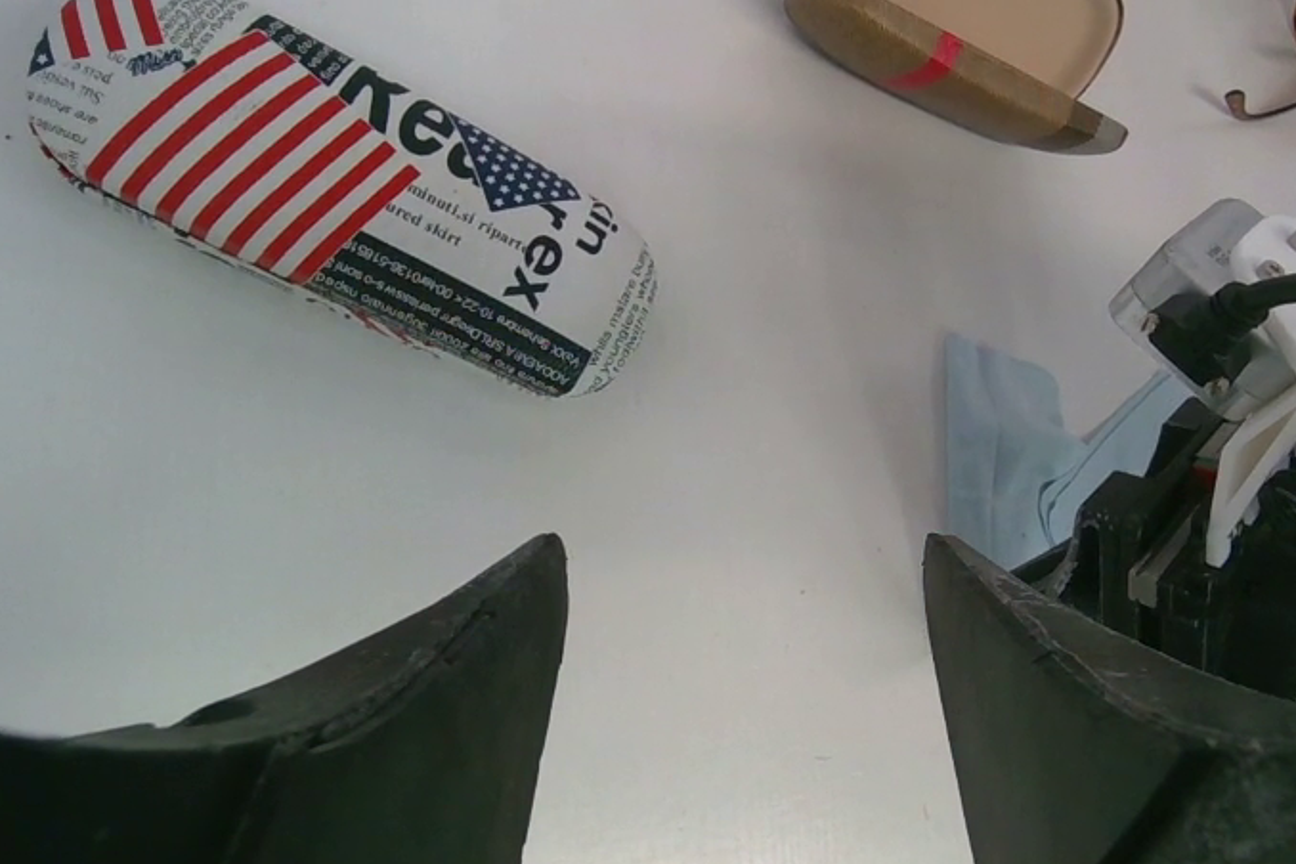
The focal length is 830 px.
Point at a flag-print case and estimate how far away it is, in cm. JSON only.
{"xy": [211, 119], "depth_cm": 19.8}
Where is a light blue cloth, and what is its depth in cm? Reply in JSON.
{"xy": [1027, 471], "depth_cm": 35.0}
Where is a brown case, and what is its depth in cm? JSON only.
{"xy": [914, 60], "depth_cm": 30.5}
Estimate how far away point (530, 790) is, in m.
0.122
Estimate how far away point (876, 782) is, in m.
0.287
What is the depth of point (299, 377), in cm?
22.7
